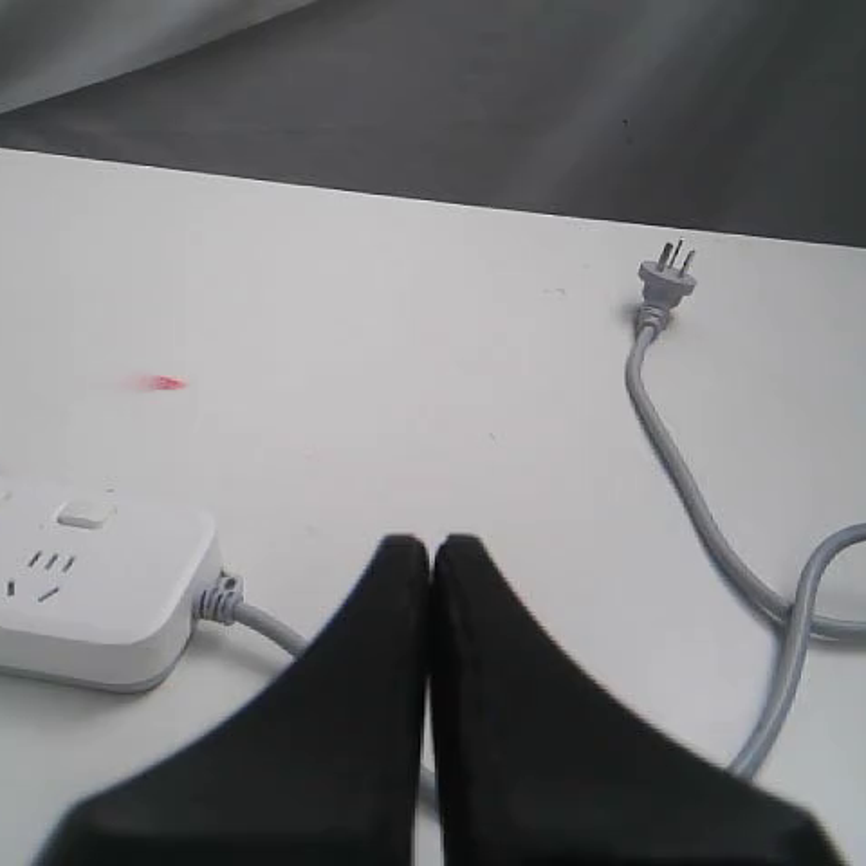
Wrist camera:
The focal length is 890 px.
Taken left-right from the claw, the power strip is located thirteen centimetres left.
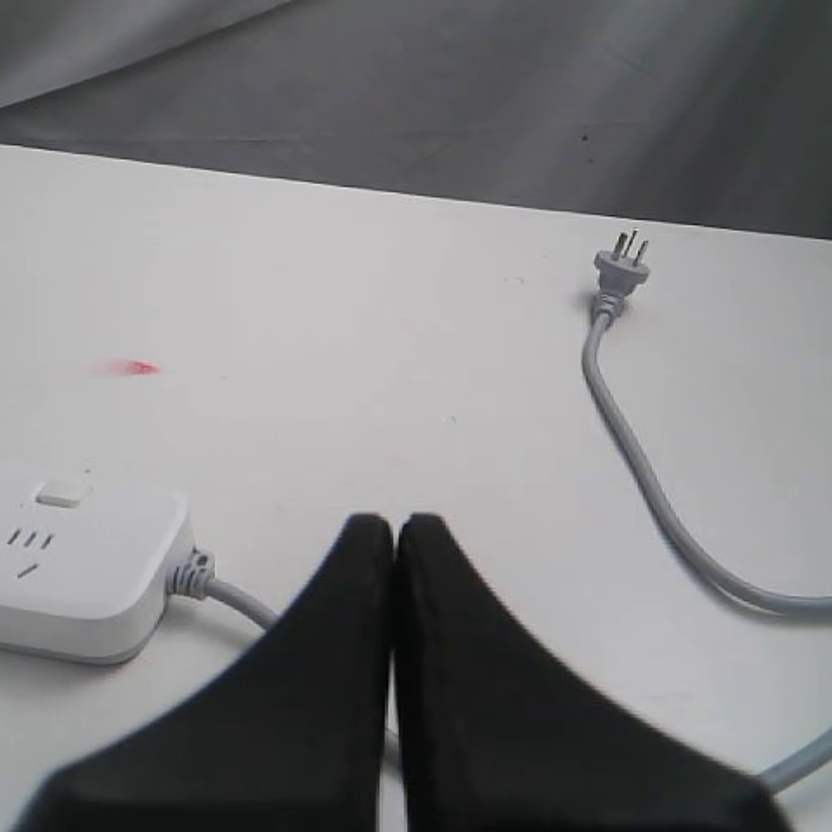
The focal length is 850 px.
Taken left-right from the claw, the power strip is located thirteen centimetres left.
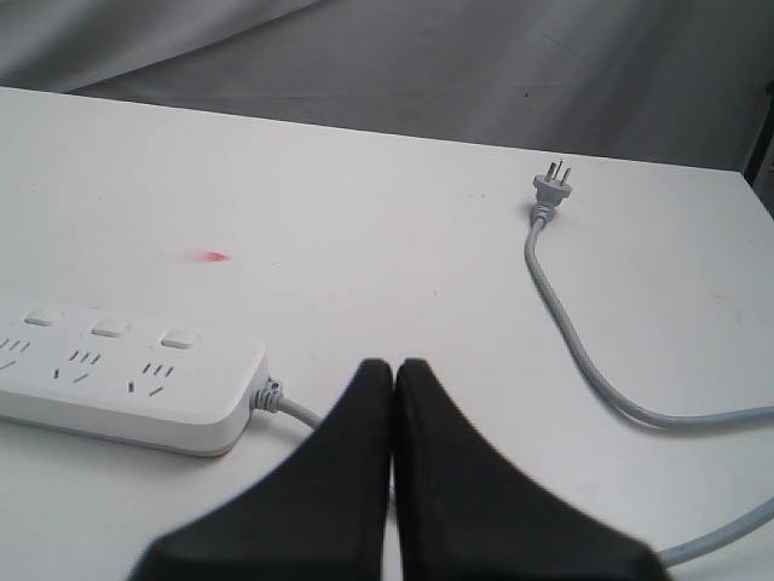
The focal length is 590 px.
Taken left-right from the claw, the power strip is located fourteen centimetres left.
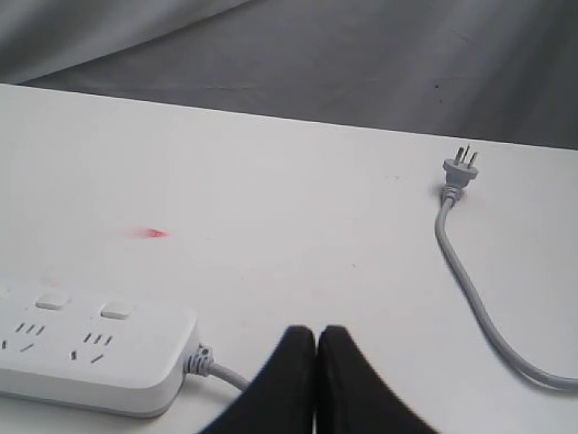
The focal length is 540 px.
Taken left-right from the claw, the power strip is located twelve centimetres left.
